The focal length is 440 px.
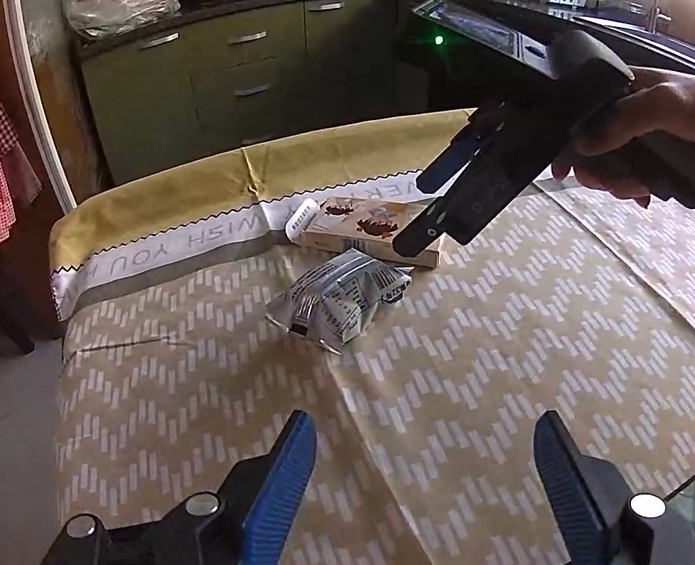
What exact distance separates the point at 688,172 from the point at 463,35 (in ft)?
0.53

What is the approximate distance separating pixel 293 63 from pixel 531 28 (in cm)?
94.8

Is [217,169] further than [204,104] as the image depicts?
No

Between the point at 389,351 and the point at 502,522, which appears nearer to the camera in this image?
the point at 502,522

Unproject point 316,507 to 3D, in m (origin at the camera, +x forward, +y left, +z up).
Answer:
(0.188, 0.018, -0.106)

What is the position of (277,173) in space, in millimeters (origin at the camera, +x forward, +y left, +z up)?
(404, 68, 103)

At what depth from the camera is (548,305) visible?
26.9 centimetres

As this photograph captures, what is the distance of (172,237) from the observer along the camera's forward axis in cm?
35.9

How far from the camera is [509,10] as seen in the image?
40.39 inches

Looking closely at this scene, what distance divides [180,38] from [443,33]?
154.6cm

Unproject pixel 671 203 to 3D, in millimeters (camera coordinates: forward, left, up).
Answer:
(359, -331, 90)

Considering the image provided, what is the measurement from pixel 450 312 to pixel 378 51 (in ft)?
5.67

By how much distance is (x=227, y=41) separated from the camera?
1427 millimetres

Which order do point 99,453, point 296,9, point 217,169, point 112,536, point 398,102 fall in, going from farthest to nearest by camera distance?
point 398,102 > point 296,9 > point 217,169 > point 99,453 > point 112,536

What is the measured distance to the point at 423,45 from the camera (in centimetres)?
19.8

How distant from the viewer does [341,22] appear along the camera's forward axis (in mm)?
1537

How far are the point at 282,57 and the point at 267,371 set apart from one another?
162.0 cm

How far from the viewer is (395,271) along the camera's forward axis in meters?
0.27

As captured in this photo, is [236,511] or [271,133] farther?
[271,133]

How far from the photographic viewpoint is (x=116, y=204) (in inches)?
14.89

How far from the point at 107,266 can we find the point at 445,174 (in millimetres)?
292

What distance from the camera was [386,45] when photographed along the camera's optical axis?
166.8 centimetres

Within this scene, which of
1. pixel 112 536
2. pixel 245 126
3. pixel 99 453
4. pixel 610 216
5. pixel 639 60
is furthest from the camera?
pixel 245 126
